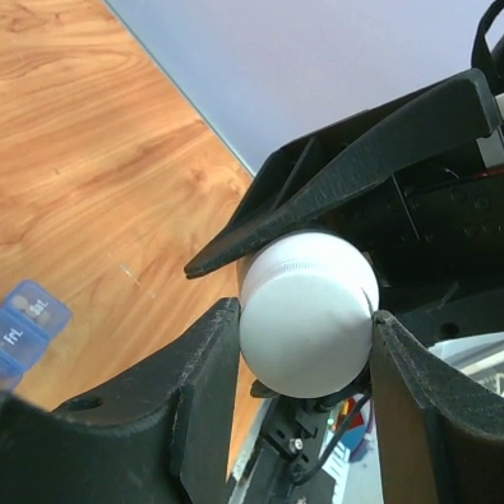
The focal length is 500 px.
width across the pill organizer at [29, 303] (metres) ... 0.023
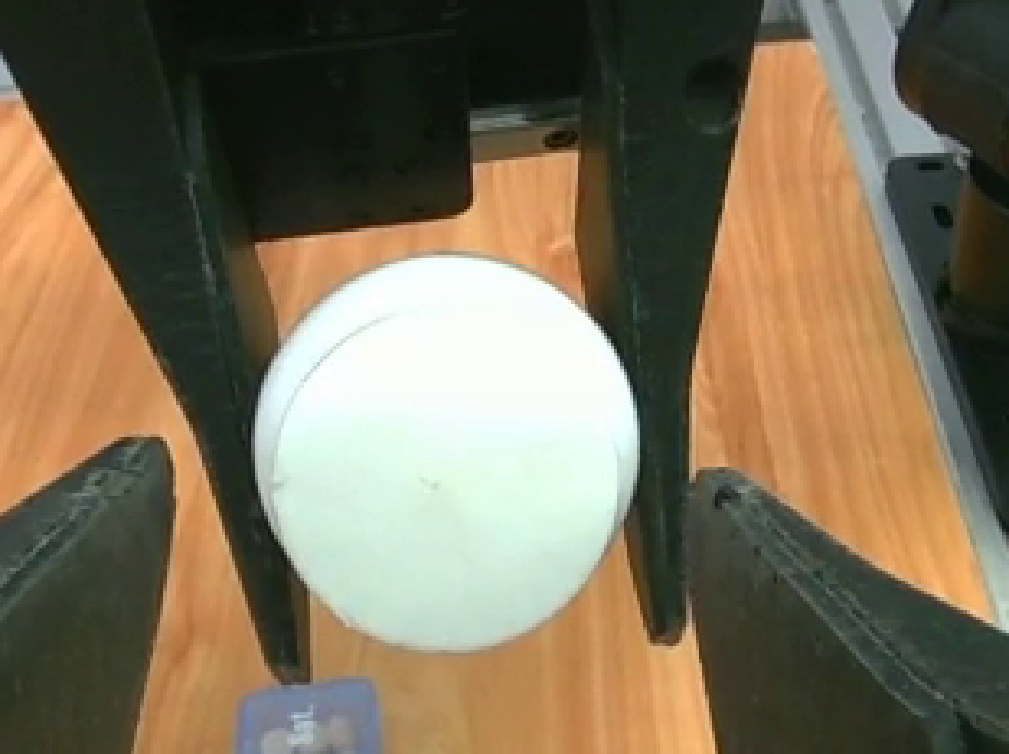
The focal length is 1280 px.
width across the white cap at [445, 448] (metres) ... 0.045
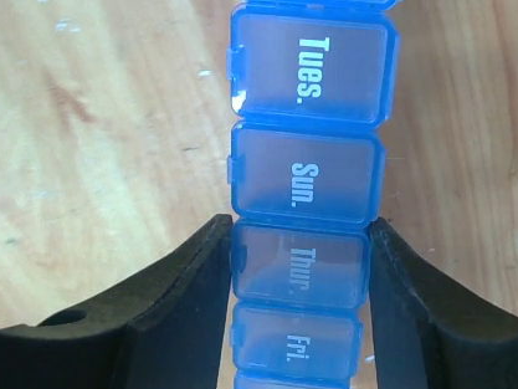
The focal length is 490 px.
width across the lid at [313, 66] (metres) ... 0.026
